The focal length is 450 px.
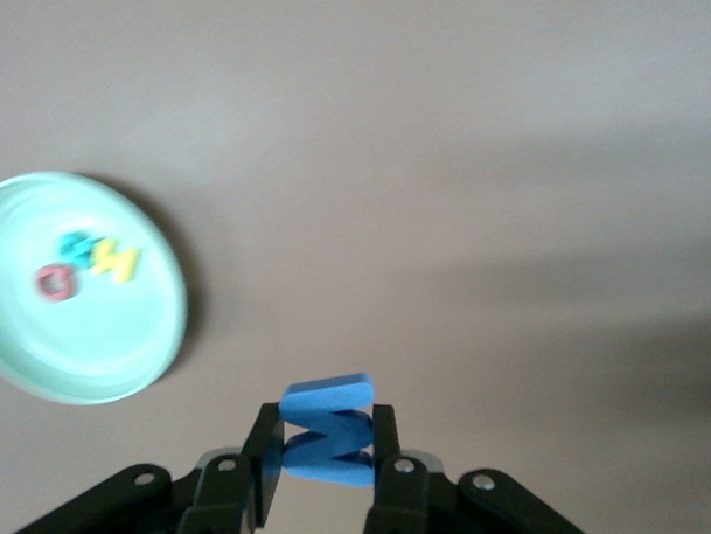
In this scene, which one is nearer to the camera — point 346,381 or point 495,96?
point 346,381

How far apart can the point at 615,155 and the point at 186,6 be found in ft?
1.107

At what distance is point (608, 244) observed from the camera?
35.5 cm

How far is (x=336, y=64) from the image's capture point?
335 mm

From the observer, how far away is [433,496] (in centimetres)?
11.1

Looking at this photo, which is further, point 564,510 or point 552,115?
point 564,510

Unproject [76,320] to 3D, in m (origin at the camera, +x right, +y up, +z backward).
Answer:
(-0.248, -0.048, -0.399)

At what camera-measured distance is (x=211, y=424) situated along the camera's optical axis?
424 mm

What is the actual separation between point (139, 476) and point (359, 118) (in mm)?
292

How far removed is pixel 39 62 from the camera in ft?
1.145

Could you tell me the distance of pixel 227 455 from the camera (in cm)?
11.9

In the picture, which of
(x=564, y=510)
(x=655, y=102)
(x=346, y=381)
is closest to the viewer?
(x=346, y=381)

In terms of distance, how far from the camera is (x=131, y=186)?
36.9cm

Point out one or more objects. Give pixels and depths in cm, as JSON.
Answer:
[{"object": "blue letter", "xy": [325, 431], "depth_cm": 14.5}]

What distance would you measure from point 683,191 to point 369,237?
0.792 ft

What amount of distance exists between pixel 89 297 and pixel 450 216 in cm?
31.6

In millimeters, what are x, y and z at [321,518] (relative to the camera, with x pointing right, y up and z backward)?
(-34, -249, -443)

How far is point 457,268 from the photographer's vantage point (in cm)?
36.8
